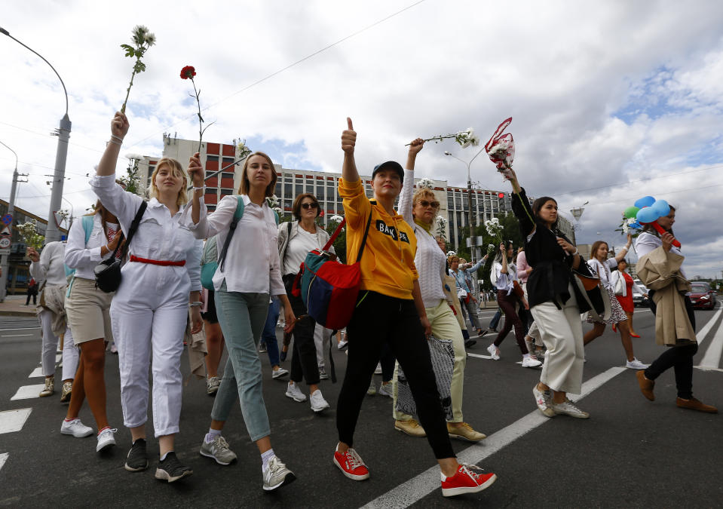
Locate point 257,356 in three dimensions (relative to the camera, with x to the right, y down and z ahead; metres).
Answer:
(-0.67, 0.65, 2.54)

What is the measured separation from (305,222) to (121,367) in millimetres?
2546

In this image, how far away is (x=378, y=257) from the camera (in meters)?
2.41

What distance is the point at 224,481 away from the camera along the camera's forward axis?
2299 mm

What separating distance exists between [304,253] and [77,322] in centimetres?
214

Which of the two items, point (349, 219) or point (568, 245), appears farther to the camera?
point (568, 245)

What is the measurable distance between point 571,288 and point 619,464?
5.08 ft

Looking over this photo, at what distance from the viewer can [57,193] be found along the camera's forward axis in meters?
12.5

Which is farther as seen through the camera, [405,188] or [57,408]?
[57,408]

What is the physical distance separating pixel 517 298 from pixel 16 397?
7003mm

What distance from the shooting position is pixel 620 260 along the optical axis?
5773 millimetres

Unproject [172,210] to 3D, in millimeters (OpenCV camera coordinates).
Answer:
(-1414, -332, 2955)

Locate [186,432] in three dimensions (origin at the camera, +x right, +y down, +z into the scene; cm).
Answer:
(-140, 143, 317)

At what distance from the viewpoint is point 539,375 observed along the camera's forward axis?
5.11 m

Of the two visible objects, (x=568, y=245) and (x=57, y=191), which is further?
(x=57, y=191)

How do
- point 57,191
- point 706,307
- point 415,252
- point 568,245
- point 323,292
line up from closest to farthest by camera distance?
point 323,292 < point 415,252 < point 568,245 < point 57,191 < point 706,307

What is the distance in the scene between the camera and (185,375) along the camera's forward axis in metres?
5.14

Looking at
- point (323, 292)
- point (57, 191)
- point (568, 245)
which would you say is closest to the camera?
point (323, 292)

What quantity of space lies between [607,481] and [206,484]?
7.57 feet

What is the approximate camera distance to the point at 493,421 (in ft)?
11.0

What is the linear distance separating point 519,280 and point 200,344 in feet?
17.2

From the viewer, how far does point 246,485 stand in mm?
2248

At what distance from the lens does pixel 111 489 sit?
2219 millimetres
